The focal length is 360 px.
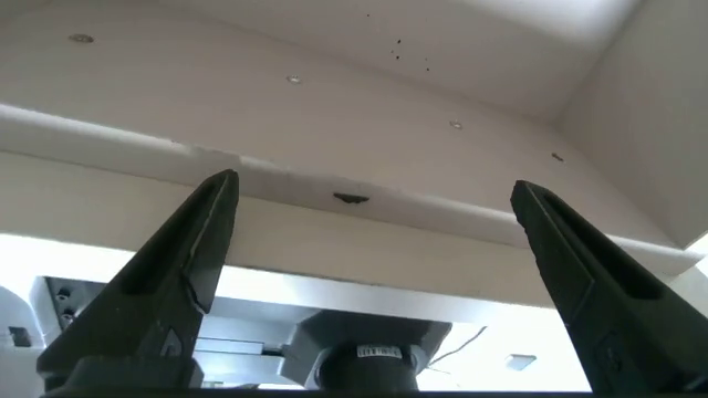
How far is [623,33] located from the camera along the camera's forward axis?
0.805ft

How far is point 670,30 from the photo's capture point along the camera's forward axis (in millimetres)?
211
